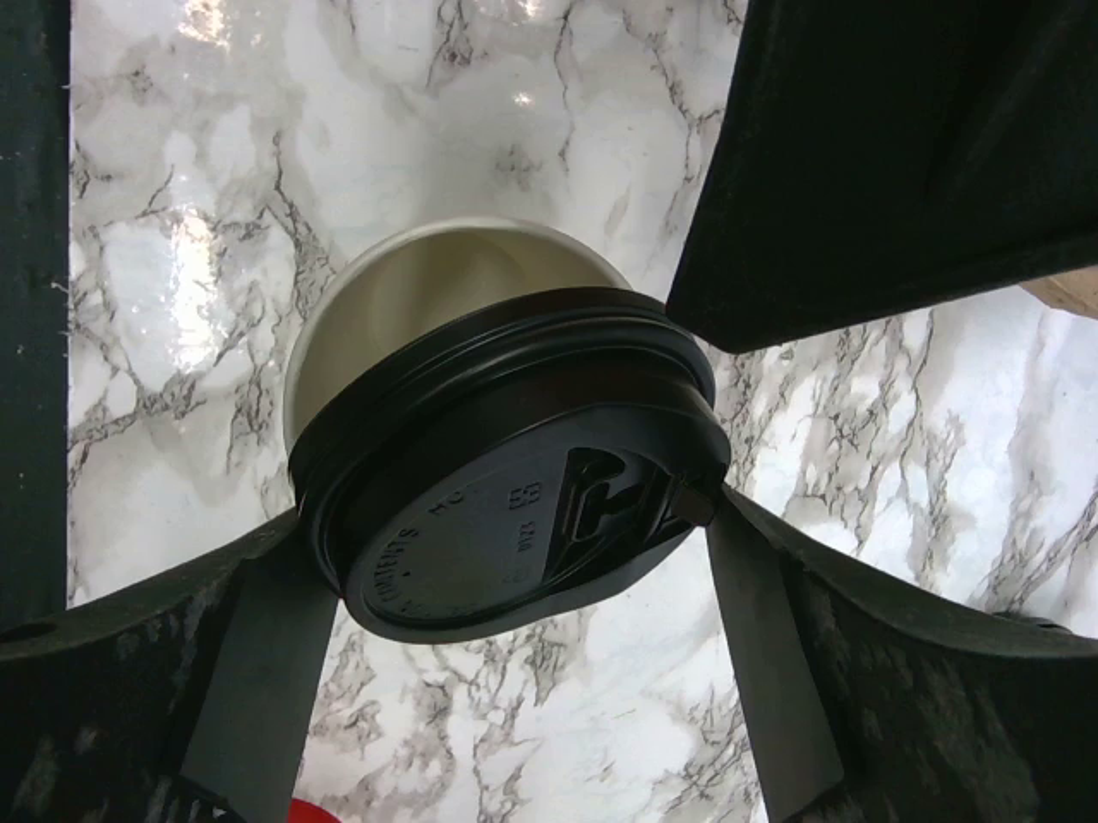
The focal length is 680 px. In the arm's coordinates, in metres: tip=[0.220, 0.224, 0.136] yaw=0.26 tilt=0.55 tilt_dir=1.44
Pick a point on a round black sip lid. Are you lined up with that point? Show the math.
Round black sip lid: pixel (489, 484)
Spot straight below the gripper: (526, 503)
Error right in the image: about -0.012 m
Error up in the image: about 0.023 m
Image right, in the arm's axes = (cos(yaw), sin(yaw)) = (cos(0.26), sin(0.26)) = (0.966, 0.257)
Image up, in the arm's axes = (-sin(yaw), cos(yaw)) = (-0.257, 0.966)
Move = error right * image right + error up * image up = -0.012 * (0.966, 0.257) + 0.023 * (-0.257, 0.966) = (-0.018, 0.019) m
New position = tip + move = (0.220, 0.224) + (-0.018, 0.019) = (0.202, 0.243) m
Distance to move = sqrt((-0.018)^2 + 0.019^2) = 0.026 m
Lined up (within 0.02 m)? 0.026 >= 0.02, so no
